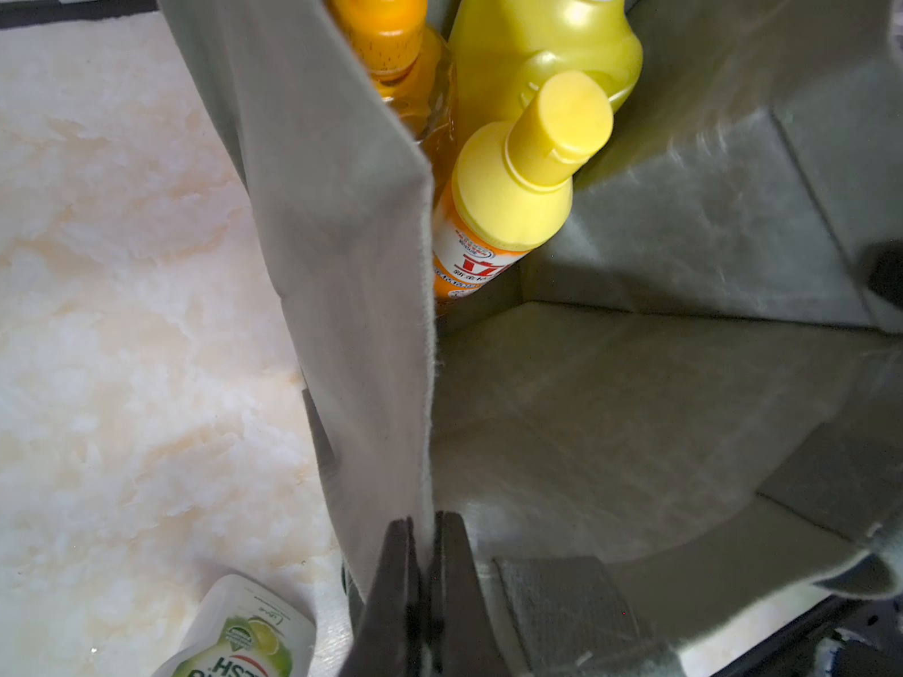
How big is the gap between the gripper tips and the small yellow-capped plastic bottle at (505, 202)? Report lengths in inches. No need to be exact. 5
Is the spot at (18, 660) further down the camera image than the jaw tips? yes
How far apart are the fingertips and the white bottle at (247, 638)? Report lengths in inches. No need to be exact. 9
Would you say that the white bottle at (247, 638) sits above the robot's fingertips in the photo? no
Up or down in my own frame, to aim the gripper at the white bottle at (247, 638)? down
